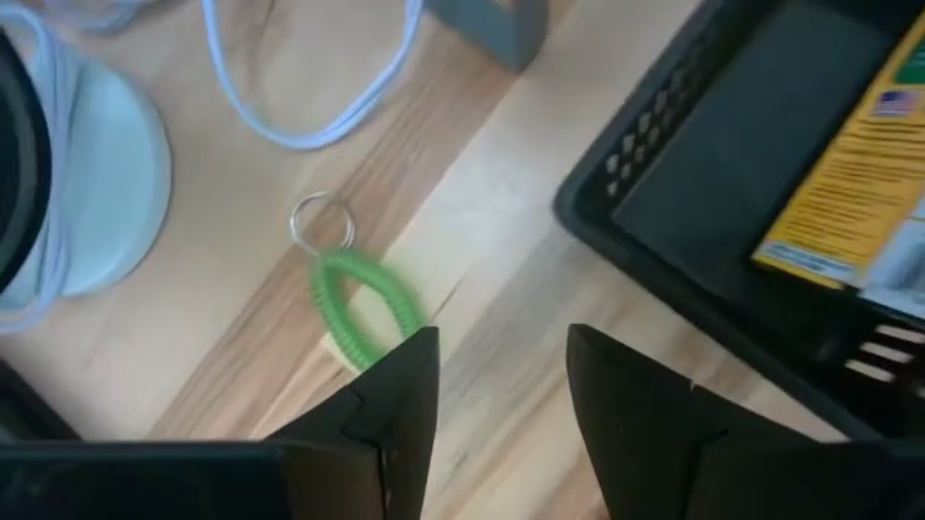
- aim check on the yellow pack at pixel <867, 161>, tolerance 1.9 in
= no
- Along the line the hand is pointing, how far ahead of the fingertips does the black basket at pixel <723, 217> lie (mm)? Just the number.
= 56
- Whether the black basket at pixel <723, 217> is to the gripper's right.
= yes
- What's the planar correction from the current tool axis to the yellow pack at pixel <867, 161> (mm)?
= 106 right, 38 up
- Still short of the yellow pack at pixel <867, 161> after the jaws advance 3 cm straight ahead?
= yes
